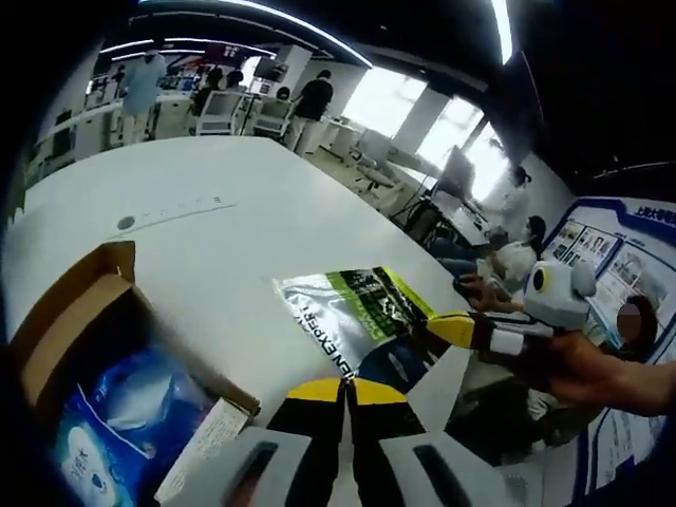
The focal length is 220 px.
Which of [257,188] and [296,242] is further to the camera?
[257,188]

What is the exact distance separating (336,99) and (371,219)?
4.782m

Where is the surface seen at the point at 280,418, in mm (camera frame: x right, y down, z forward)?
(-23, 50, 63)

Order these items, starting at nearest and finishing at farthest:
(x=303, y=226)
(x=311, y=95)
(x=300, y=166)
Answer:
1. (x=303, y=226)
2. (x=300, y=166)
3. (x=311, y=95)

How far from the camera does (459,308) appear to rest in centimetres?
51.3

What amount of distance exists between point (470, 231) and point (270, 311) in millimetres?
797

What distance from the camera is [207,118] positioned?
152.9 cm

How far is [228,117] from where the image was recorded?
1.735 meters

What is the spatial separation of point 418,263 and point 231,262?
1.511ft

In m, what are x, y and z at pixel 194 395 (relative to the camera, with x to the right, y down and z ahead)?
(-0.126, 0.099, 0.132)

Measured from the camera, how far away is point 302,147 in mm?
3001

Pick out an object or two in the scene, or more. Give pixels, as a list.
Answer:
- open shoe box (63, 317)

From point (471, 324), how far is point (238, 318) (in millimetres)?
263

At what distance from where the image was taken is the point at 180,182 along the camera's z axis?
38.5 cm

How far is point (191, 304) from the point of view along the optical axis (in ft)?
0.764

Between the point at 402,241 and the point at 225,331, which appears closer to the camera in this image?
the point at 225,331

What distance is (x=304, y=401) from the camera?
3.03 inches

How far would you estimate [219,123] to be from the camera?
169.0 cm
